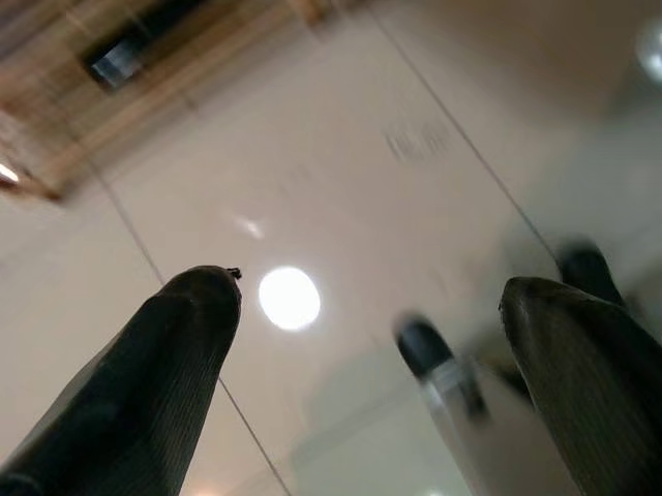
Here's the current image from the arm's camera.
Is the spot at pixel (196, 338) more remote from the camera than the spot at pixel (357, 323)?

No

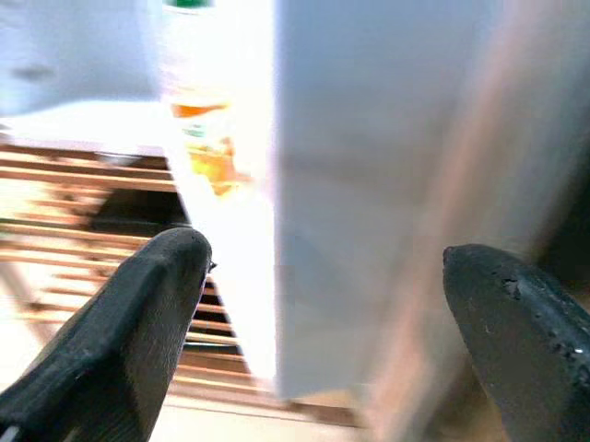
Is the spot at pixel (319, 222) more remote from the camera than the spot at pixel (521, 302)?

Yes

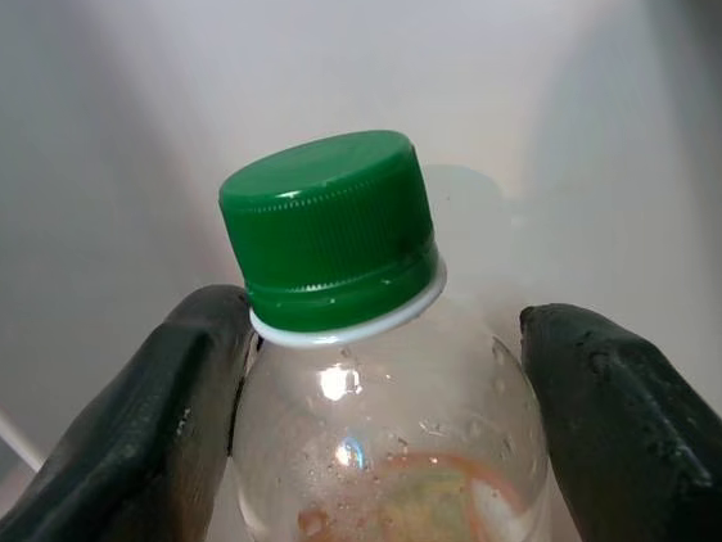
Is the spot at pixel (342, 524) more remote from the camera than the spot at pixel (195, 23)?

No

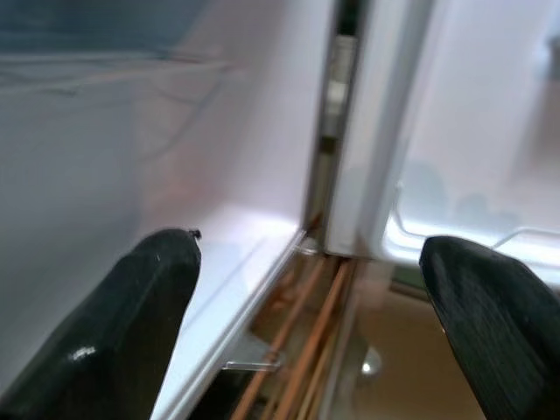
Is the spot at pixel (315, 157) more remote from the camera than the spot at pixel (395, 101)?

Yes

